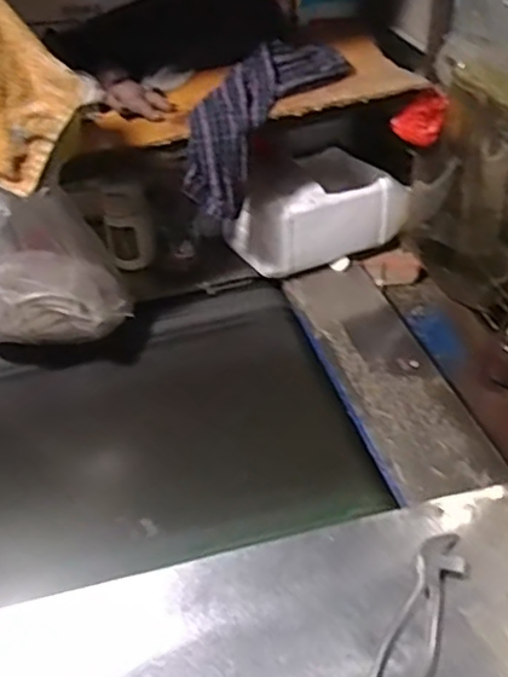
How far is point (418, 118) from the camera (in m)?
0.913
